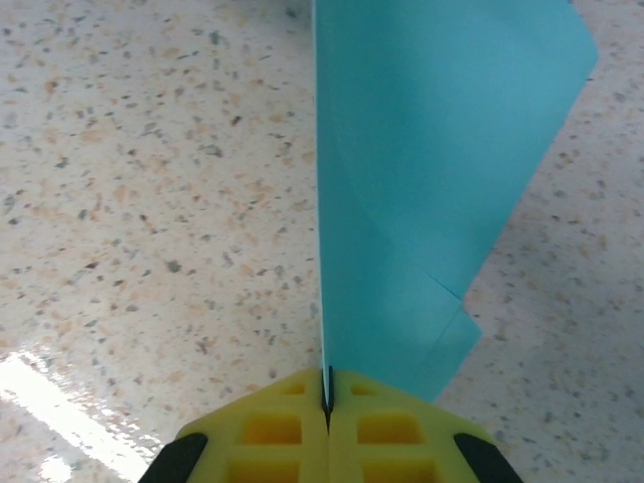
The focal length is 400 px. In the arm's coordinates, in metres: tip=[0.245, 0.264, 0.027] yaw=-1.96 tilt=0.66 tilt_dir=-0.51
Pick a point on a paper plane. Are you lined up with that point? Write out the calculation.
Paper plane: pixel (423, 181)
Where the gripper would land, going straight down: (323, 381)
Gap right in the picture: about 0.032 m
Gap up in the picture: about 0.059 m
Picture right, in the arm's axes = (cos(yaw), sin(yaw)) = (cos(-1.96), sin(-1.96)) = (-0.379, -0.925)
Picture up, in the arm's axes = (-sin(yaw), cos(yaw)) = (0.925, -0.379)
Move = gap right * picture right + gap up * picture up = 0.032 * (-0.379, -0.925) + 0.059 * (0.925, -0.379) = (0.042, -0.052) m
Target = tip + move = (0.245, 0.264) + (0.042, -0.052) = (0.287, 0.212) m
Length of the move = sqrt(0.042^2 + (-0.052)^2) = 0.067 m
Lined up (within 0.02 m)? 0.067 >= 0.02, so no
